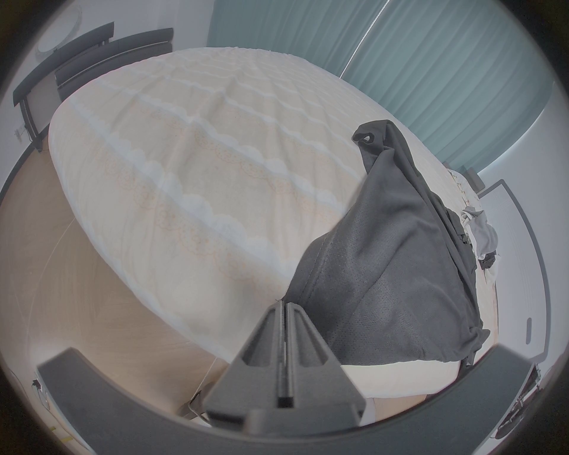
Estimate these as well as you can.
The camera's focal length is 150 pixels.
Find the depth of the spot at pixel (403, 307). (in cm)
10.4cm from the camera.
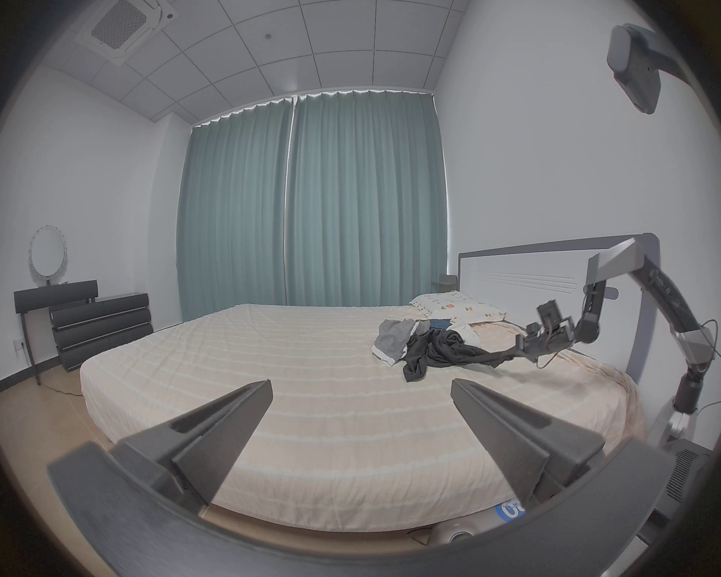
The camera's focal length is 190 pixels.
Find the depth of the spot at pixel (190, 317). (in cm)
210.6cm from the camera.
